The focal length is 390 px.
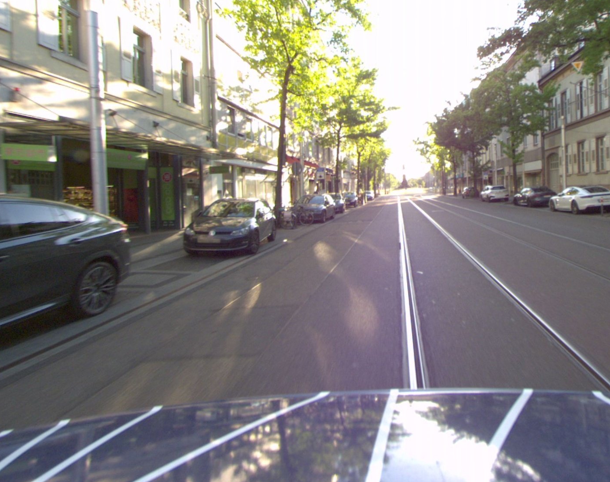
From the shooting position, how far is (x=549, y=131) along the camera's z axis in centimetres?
3105

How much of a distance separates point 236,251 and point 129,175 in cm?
839

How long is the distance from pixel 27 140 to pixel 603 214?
2009 centimetres

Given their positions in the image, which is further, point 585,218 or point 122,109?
point 585,218

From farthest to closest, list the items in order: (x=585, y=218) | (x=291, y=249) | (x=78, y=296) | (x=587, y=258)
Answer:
(x=585, y=218) > (x=291, y=249) > (x=587, y=258) > (x=78, y=296)

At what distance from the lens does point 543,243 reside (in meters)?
9.82

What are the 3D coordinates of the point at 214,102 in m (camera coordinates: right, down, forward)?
(-4.11, -6.76, 19.99)

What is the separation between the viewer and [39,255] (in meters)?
5.52

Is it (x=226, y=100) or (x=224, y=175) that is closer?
(x=224, y=175)

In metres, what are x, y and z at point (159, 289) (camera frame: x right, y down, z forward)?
(-2.55, 0.84, 8.39)

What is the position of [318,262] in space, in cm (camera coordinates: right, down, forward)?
(43, 48, 971)

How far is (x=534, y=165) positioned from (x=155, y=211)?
3464 cm

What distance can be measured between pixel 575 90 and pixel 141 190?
2964 cm

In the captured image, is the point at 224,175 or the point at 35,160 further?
the point at 224,175

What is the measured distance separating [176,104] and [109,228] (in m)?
11.6

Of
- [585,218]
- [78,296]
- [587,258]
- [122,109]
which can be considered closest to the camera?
[78,296]

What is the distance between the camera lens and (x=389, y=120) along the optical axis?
167 feet

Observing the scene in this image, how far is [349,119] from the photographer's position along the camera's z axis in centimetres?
2967

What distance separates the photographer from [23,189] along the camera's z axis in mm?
12167

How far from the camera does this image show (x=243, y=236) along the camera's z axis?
35.8ft

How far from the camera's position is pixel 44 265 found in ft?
18.3

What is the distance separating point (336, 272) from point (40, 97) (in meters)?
8.81

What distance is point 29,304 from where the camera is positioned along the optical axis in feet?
17.9
